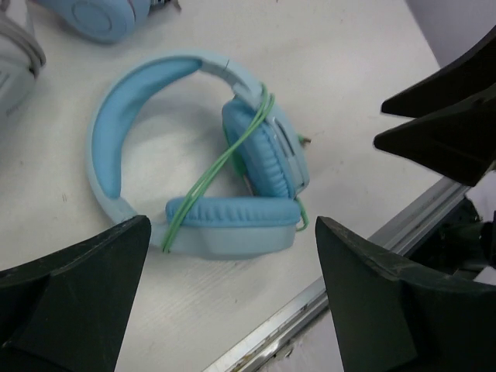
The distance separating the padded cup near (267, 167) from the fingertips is 13 cm.
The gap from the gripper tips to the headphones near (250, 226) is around 8 cm.
